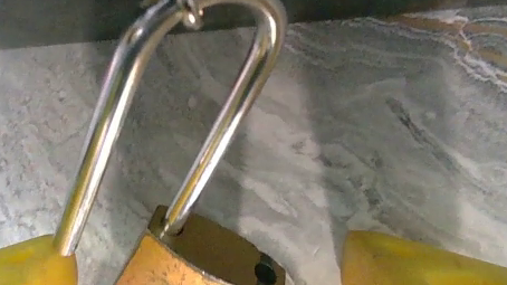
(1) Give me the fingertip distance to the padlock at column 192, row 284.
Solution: About 0.011 m.
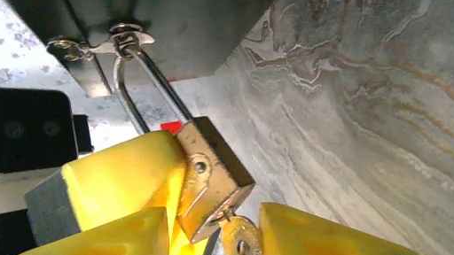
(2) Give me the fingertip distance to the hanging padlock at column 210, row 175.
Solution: About 0.012 m.
